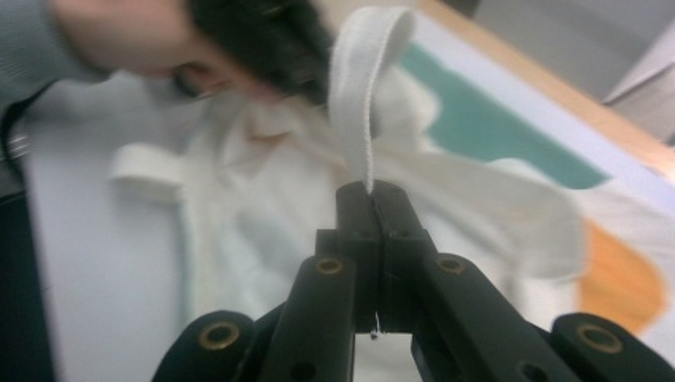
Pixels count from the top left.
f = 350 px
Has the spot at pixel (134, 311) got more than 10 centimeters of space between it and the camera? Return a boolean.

true

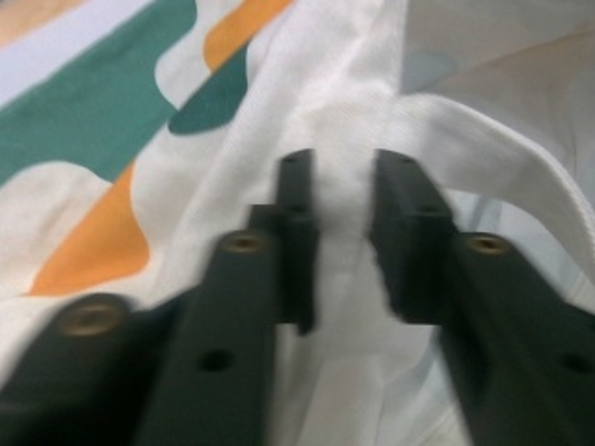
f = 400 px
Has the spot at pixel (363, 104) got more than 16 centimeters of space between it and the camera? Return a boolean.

false

